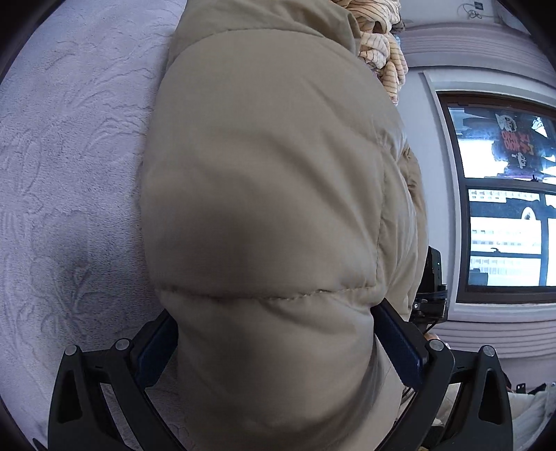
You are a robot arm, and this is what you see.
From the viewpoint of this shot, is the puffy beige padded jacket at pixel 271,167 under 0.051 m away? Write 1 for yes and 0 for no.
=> 0
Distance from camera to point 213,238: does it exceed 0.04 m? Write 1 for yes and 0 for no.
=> 1
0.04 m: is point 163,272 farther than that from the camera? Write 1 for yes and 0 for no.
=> 1
